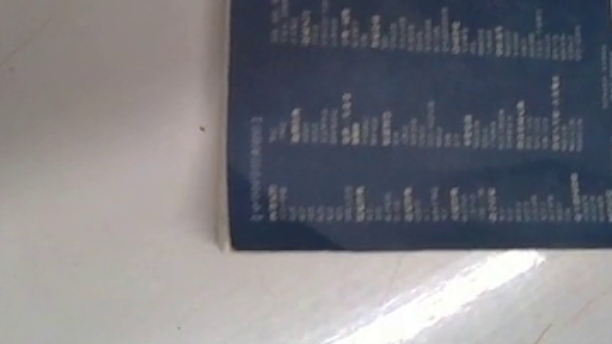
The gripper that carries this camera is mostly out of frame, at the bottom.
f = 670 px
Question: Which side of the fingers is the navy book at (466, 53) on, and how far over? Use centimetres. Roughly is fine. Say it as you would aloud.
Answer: right seven centimetres

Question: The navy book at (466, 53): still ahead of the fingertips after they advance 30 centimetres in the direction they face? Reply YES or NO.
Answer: NO

